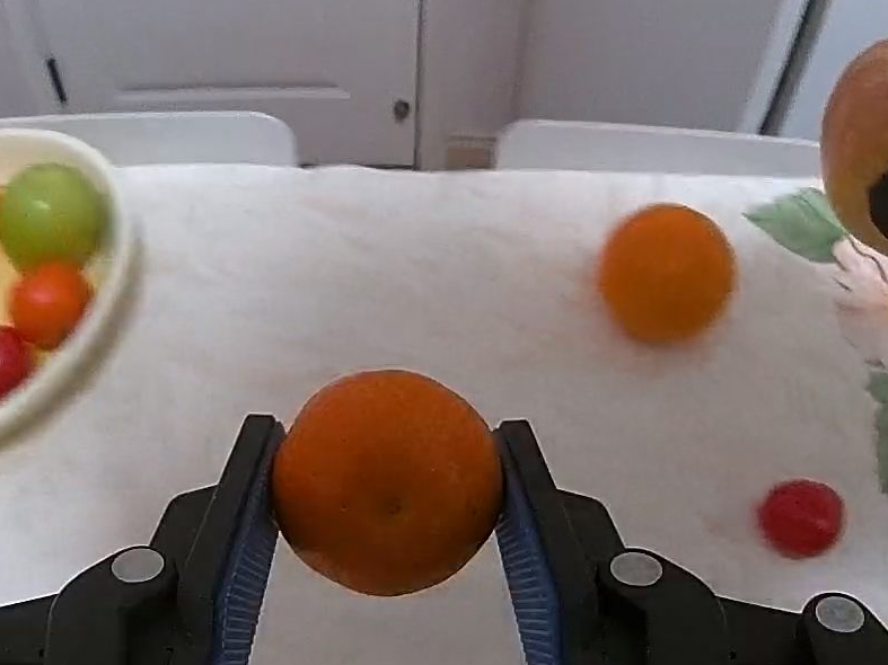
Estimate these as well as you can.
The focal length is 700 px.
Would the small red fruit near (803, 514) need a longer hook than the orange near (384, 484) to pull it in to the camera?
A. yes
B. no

A.

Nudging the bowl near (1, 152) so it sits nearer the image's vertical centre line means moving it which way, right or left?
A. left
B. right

B.

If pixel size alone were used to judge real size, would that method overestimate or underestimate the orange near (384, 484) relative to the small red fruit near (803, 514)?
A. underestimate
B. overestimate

B.

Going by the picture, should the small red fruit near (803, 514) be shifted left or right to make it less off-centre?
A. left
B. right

A.

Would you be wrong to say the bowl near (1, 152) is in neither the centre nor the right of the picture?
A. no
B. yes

A.

